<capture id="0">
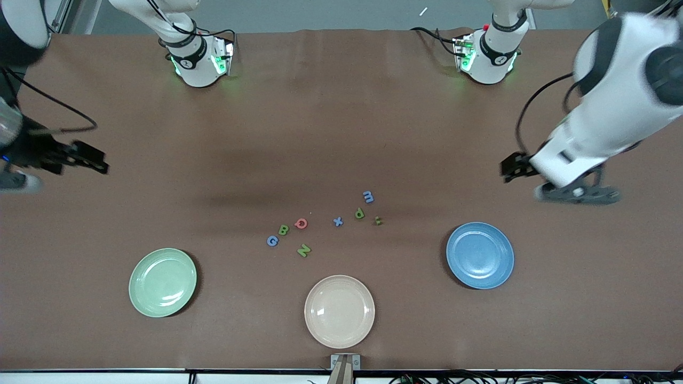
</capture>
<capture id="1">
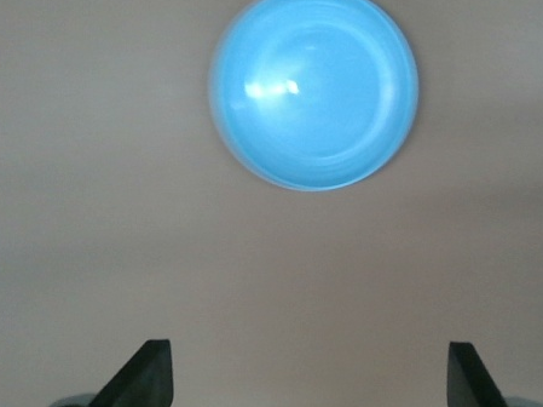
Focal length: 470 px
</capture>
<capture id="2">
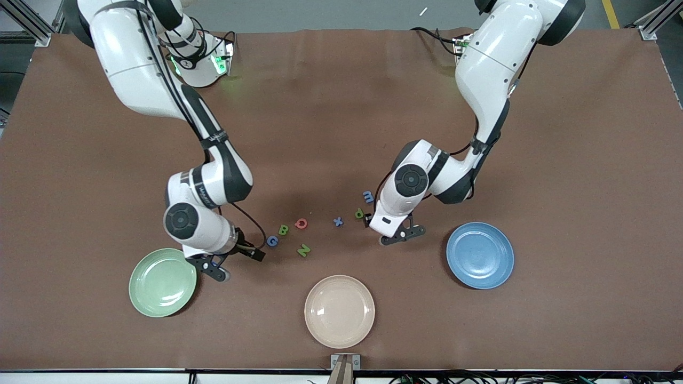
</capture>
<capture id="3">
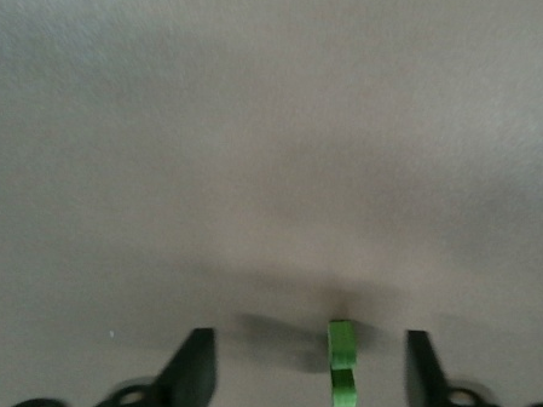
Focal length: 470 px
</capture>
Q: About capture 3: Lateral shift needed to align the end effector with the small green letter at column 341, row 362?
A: Right 0.011m.
